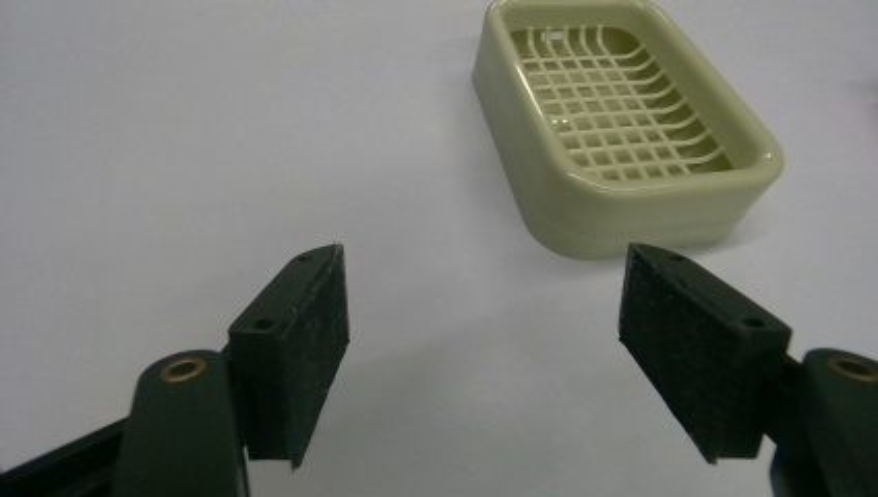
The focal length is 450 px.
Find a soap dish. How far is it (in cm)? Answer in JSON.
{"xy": [622, 125], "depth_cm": 18.6}
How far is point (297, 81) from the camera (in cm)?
20.6
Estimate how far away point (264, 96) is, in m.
0.199
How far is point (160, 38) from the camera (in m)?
0.219
